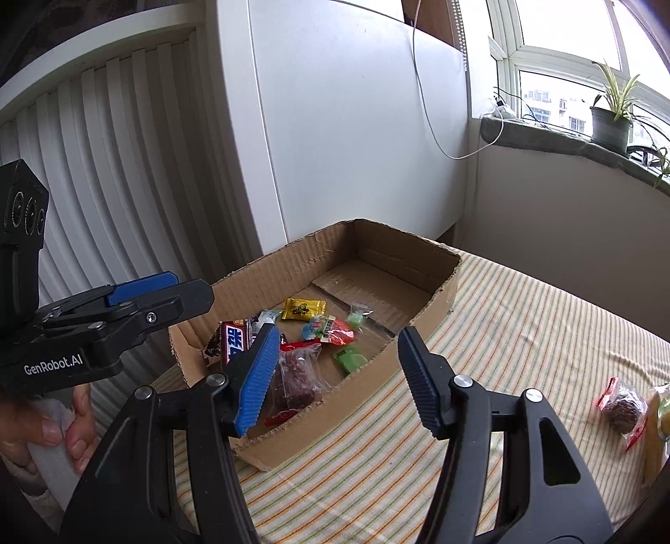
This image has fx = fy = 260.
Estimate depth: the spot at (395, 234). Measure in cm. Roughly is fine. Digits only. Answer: 29
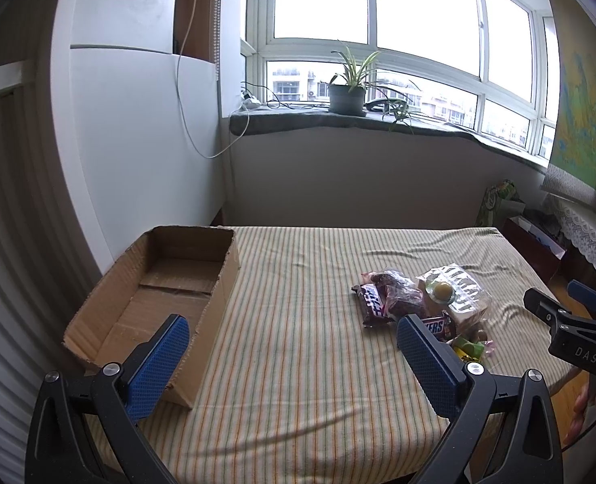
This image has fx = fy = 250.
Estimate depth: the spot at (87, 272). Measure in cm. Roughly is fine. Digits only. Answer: 27
